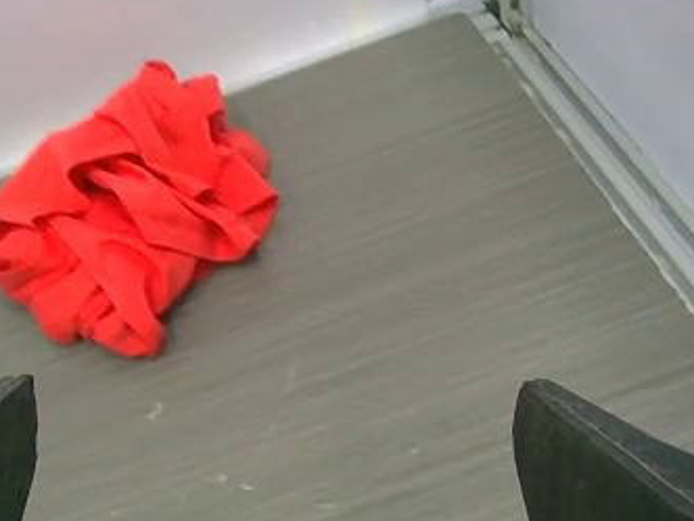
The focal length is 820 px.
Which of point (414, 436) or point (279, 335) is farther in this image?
point (279, 335)

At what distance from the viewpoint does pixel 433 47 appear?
713 millimetres

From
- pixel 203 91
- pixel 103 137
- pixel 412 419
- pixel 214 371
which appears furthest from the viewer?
pixel 203 91

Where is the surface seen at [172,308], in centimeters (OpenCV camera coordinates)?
(-12.4, 3.4, 57.5)

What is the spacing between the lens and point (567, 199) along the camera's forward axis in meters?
0.57

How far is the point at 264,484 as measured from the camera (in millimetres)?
472

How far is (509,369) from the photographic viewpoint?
0.49m

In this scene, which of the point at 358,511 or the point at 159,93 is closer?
the point at 358,511

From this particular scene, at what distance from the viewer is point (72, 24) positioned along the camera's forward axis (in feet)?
2.24

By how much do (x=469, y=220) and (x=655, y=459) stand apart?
476mm

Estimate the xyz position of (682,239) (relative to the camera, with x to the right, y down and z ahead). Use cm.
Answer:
(20.9, -1.2, 53.1)

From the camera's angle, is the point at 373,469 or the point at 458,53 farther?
the point at 458,53

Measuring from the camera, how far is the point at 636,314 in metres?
0.50

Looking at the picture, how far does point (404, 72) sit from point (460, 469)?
36.6cm

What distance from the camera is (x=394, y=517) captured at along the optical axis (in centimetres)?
44.4

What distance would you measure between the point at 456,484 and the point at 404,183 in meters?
0.24

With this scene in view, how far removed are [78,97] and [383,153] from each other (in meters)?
0.29

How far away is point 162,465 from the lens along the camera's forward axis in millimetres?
494

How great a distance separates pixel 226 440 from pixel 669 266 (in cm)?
29.3

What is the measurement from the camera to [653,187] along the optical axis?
56.1 centimetres

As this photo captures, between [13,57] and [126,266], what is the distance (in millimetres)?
269

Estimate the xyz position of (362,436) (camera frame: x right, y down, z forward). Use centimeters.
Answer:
(0.9, 10.3, 48.1)

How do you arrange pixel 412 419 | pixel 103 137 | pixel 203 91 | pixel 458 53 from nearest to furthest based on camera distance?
pixel 412 419 → pixel 103 137 → pixel 203 91 → pixel 458 53
